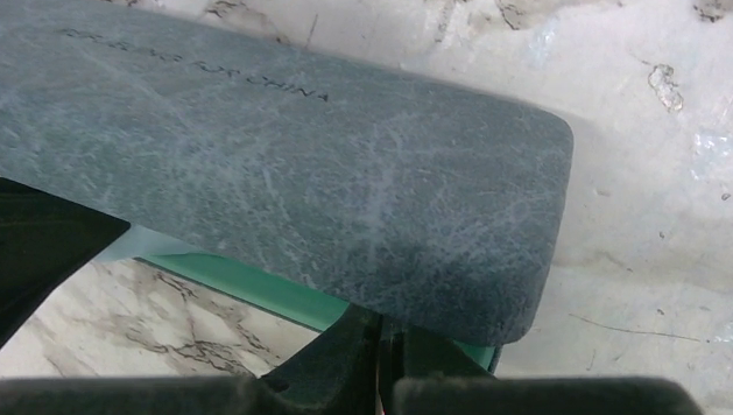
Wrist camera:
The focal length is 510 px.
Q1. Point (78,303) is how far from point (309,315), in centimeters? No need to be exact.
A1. about 11 cm

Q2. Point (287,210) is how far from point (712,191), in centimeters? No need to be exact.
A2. about 11 cm

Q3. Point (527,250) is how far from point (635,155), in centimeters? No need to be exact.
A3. about 8 cm

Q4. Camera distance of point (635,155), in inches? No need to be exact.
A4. about 5 in

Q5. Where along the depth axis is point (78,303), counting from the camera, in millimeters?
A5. about 224 mm

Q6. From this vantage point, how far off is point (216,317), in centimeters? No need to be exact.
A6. about 20 cm

